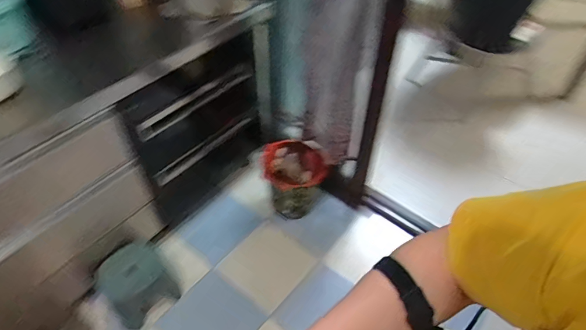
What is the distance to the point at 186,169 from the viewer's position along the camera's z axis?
2.065m

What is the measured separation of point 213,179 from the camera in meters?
2.151

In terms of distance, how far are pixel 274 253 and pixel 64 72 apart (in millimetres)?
1190

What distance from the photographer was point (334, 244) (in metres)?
1.972

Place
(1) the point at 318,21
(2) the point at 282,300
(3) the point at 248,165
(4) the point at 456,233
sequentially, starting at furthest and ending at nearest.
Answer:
(3) the point at 248,165 > (2) the point at 282,300 > (1) the point at 318,21 > (4) the point at 456,233

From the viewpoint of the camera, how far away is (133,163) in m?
1.472

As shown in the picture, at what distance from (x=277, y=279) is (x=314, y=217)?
351 millimetres

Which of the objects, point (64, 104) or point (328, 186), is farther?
point (328, 186)

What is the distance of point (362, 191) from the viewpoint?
2.047 m

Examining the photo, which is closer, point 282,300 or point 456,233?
point 456,233

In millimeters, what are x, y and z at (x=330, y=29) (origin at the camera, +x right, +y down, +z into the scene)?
(134, -483, 1451)

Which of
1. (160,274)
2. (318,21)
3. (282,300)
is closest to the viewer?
(318,21)

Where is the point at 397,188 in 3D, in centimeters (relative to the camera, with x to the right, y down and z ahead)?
(54.3, 12.0, 211.3)

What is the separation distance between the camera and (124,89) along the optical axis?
175.0 cm

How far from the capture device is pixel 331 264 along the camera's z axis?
6.458ft

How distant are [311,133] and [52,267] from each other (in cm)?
109.8

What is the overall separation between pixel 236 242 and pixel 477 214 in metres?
2.008

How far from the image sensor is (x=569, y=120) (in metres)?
2.434

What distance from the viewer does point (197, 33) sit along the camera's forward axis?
164.3 cm

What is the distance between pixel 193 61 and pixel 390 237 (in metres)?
1.217

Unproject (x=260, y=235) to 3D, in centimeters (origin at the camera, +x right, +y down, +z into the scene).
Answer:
(-15.8, 34.0, 195.2)

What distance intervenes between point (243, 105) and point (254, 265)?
0.764 metres

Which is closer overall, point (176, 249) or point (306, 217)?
point (176, 249)
